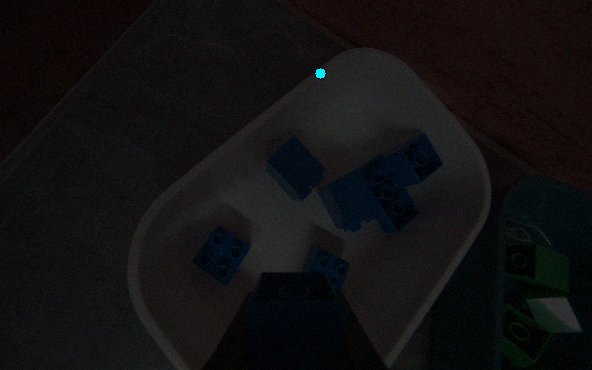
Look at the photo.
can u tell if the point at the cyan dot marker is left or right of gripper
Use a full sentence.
To center on the point at the cyan dot marker, the arm must translate right.
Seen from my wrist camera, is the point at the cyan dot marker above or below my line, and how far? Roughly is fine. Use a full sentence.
The up/down move of the end effector in its own frame that lines it up with the point at the cyan dot marker is 9 cm up.
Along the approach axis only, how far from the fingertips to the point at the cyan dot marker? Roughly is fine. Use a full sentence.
The approach-axis offset between the TCP and the point at the cyan dot marker is 11 cm.
